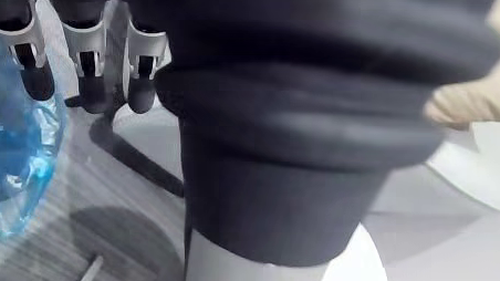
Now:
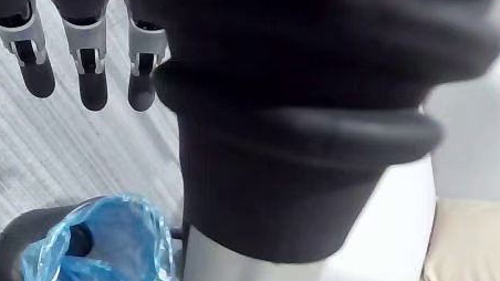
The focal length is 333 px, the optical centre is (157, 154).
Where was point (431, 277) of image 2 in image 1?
hidden
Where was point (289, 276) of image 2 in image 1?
on the gripper
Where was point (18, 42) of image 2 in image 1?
on the gripper
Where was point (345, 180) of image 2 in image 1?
on the gripper
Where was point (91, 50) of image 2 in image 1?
on the gripper
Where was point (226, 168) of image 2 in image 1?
on the gripper
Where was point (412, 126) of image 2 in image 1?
on the gripper
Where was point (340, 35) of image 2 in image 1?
on the gripper
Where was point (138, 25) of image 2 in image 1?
on the gripper
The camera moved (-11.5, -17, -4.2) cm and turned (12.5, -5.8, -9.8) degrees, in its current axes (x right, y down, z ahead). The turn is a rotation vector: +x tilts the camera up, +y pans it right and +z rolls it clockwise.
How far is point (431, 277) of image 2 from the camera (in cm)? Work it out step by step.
Same point in image 1: hidden, so can't triangulate
Depth by eye ≈ 73.7 cm
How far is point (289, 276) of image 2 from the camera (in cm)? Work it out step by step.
Same point in image 1: it moves with the camera, so can't triangulate
Depth by eye ≈ 7.1 cm
